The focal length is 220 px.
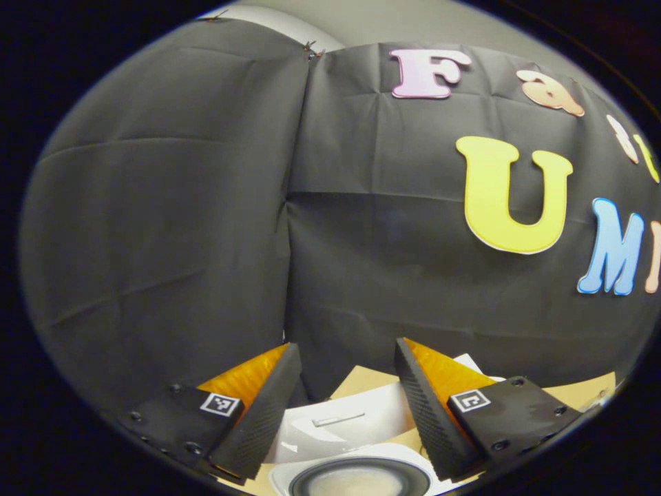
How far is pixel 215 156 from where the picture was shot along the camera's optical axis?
1.562 feet

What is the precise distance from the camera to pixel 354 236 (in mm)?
633

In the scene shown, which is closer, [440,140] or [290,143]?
[440,140]

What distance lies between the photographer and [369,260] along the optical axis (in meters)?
0.619

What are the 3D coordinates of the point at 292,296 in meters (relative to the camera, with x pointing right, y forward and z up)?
(-0.142, 0.782, -0.202)

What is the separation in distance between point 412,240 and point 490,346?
44.6 centimetres

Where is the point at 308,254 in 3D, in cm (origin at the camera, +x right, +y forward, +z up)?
(-7.4, 72.0, -2.4)

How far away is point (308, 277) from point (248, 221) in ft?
0.952

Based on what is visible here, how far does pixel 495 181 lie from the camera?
41.5 centimetres

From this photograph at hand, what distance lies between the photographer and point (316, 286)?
2.358ft

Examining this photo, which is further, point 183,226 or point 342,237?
point 342,237

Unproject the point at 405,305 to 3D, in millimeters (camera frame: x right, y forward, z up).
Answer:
(211, 578, -185)

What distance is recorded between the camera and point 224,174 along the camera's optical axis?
1.675 feet

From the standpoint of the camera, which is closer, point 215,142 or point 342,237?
point 215,142

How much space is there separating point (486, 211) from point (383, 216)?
28.2cm

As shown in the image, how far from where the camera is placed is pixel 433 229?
0.519m

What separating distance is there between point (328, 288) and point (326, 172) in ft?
1.373

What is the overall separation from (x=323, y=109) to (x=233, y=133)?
334 mm

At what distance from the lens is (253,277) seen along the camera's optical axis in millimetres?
624

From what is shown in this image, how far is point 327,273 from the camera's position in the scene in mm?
691

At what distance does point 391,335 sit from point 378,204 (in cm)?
44.3
